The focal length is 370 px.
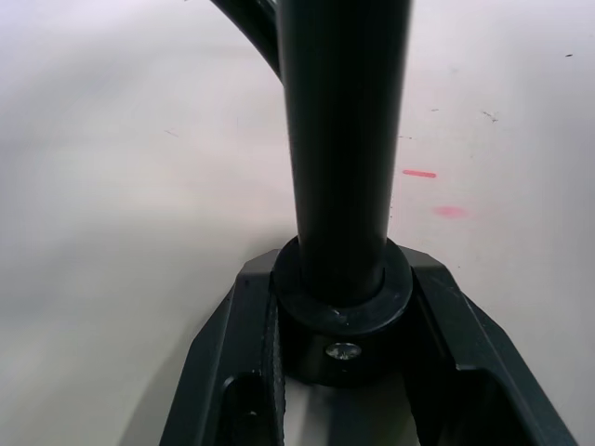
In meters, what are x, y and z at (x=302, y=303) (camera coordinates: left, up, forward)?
(-0.001, -0.015, 0.068)

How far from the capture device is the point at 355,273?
0.063 m

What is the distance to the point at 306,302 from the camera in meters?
0.068

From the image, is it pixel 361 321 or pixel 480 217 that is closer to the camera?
pixel 361 321

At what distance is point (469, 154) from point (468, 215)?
0.032 m

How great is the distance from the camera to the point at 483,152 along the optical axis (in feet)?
0.460

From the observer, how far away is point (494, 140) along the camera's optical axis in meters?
0.144

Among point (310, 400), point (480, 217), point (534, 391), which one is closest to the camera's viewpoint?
point (534, 391)

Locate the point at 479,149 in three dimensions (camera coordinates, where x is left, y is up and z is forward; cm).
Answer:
(-7.1, 2.9, 14.1)

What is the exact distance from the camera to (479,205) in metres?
0.123

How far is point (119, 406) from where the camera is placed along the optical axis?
0.085 meters

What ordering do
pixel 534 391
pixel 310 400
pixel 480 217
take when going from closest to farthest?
pixel 534 391 < pixel 310 400 < pixel 480 217

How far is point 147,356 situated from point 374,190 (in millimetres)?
72

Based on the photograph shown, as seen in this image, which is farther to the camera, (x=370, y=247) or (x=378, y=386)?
(x=378, y=386)

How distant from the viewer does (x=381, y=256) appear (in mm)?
65

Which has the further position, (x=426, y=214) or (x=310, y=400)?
(x=426, y=214)

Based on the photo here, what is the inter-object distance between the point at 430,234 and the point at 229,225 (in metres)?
0.064

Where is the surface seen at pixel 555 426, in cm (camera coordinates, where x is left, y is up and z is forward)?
(-4.0, -3.2, 5.6)

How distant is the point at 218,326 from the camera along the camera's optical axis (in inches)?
2.55

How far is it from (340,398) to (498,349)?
38 millimetres

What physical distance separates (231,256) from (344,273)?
0.053 meters

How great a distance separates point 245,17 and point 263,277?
0.047 metres

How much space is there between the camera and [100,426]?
8.3cm
